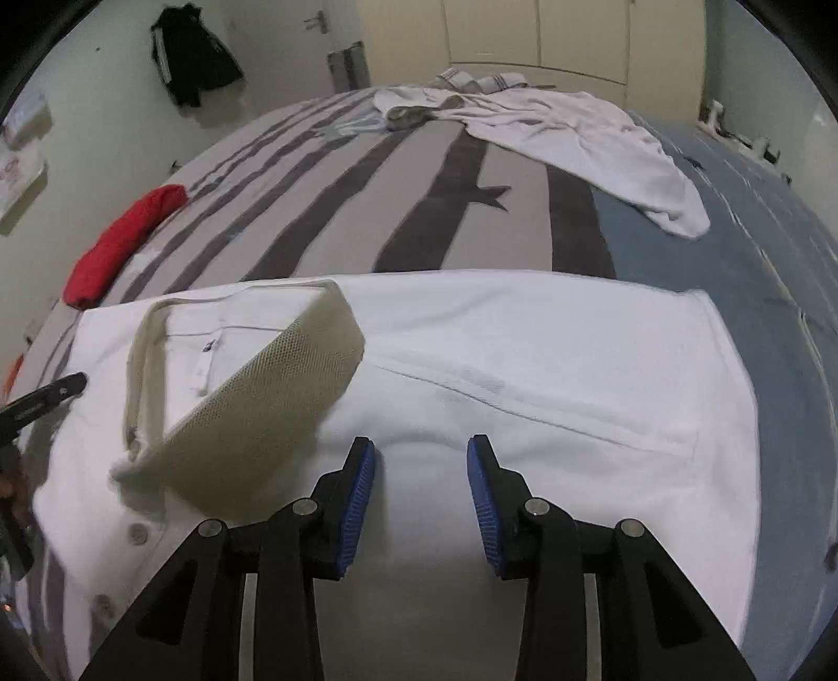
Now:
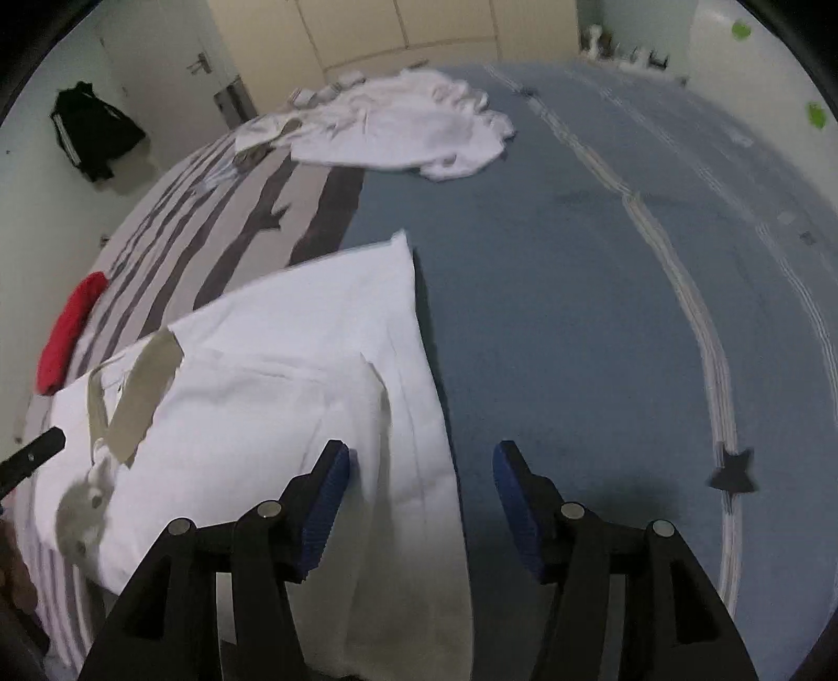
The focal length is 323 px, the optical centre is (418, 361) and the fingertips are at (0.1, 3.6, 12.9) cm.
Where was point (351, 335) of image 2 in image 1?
[679, 404]
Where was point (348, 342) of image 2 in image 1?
[677, 412]
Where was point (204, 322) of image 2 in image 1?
[424, 299]
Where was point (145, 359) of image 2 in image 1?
[315, 325]
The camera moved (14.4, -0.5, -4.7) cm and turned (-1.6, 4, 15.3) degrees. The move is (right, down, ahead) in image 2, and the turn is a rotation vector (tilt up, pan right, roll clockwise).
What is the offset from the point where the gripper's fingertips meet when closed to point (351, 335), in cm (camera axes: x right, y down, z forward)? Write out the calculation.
In image 1: (679, 404)
Lens distortion: too large to triangulate
Estimated depth ≈ 16.2 cm
Right of the camera = (x - centre x) · depth / focal length = (351 - 418) · 16.2 / 323 = -3.4 cm
Down from the camera = (y - centre y) · depth / focal length = (335 - 361) · 16.2 / 323 = -1.3 cm
From the fingertips = (right, down, depth) - fingertips = (-3.4, -1.3, 16.2) - (0.1, 3.6, 12.9) = (-3.5, -4.9, 3.3) cm
If I closed now, would that point be between the fingertips? no
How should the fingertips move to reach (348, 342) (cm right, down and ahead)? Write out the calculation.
In image 1: (677, 412)
Lens distortion: too large to triangulate
Estimated depth ≈ 16.1 cm
Right of the camera = (x - centre x) · depth / focal length = (348 - 418) · 16.1 / 323 = -3.5 cm
Down from the camera = (y - centre y) · depth / focal length = (342 - 361) · 16.1 / 323 = -0.9 cm
From the fingertips = (right, down, depth) - fingertips = (-3.5, -0.9, 16.1) - (0.1, 3.6, 12.9) = (-3.6, -4.5, 3.2) cm
If I closed now, would that point be between the fingertips? no
